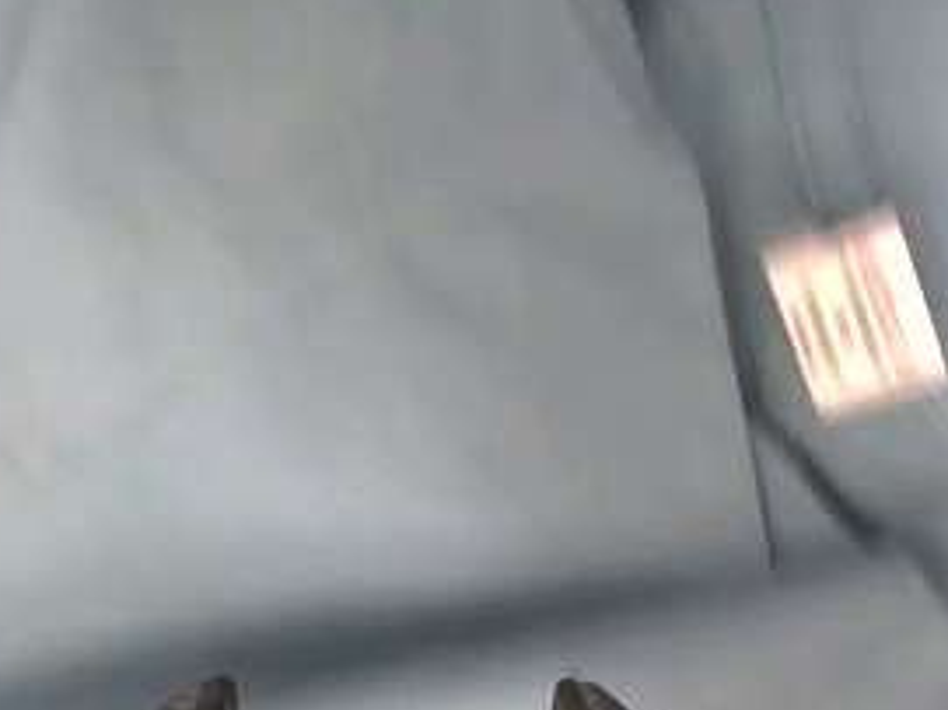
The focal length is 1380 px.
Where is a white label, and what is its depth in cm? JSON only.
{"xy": [848, 285], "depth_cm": 20.7}
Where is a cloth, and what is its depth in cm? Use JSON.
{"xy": [201, 260], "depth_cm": 22.7}
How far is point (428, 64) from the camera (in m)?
0.21
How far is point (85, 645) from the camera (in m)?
0.27
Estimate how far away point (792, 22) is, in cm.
19.9
